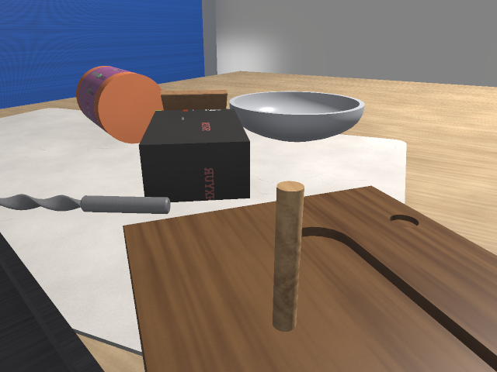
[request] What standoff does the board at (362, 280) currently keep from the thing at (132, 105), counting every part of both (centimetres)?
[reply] 18.2
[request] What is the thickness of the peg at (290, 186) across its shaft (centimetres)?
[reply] 0.8
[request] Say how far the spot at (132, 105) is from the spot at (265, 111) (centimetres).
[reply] 14.9
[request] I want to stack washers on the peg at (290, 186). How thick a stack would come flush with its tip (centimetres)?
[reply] 4.9
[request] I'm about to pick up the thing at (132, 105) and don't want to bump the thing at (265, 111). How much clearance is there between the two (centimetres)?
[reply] 6.0
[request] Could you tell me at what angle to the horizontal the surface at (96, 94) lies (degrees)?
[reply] 63
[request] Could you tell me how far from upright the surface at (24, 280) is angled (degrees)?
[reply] 89
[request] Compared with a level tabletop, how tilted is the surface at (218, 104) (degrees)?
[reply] 43
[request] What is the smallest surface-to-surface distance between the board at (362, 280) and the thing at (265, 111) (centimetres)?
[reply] 10.2
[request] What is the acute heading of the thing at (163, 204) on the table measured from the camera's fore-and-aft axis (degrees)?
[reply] 87
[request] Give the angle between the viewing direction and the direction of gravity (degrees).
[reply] 68
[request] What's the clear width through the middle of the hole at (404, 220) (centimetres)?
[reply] 1.4
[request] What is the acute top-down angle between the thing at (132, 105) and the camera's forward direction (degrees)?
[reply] 34
